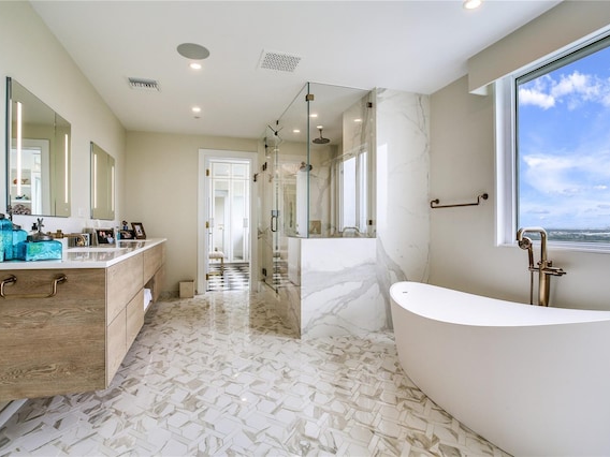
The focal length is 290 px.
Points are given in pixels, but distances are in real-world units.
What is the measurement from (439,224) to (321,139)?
1.49 meters

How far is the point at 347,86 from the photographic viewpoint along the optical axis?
9.55 ft

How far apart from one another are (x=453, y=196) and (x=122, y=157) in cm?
411

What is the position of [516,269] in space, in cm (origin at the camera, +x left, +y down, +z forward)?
(-161, 32, 227)

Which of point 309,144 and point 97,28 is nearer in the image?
point 97,28

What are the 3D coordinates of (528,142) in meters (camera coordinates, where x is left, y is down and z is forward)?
(-1.70, -0.66, 2.26)

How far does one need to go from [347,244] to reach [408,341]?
1118 millimetres

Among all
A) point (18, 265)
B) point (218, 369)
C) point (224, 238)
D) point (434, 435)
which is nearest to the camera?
point (18, 265)

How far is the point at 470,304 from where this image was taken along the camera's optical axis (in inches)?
88.9

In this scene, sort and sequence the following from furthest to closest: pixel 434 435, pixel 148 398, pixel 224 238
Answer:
pixel 224 238
pixel 148 398
pixel 434 435

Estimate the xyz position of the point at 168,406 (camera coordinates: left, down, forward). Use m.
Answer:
(0.81, 1.05, 1.70)

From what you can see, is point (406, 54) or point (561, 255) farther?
point (406, 54)

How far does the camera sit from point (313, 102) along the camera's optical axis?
9.46ft

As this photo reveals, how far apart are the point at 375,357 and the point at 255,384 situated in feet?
3.29

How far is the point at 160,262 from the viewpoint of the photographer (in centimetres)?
345

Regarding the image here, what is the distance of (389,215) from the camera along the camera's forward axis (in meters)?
2.99

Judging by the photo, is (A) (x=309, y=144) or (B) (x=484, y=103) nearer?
(B) (x=484, y=103)

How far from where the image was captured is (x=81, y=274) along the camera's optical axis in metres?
1.35

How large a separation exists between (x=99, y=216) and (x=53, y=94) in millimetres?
1278

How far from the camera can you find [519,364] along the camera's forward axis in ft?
4.42

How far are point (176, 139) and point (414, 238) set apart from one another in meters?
3.57

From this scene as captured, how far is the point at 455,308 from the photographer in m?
2.27

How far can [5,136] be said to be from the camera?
1540 mm
